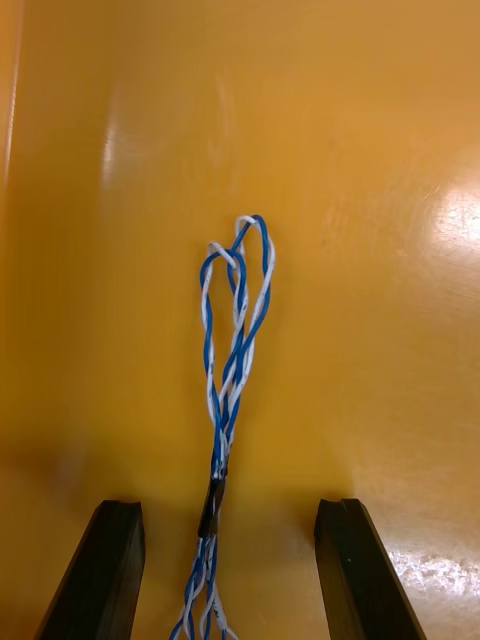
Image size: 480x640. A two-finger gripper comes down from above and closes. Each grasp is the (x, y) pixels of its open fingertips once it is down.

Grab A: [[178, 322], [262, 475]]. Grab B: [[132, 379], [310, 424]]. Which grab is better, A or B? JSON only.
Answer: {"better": "B", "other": "slips"}

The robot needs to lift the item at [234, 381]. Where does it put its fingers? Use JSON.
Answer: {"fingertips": [[155, 396], [285, 419]]}

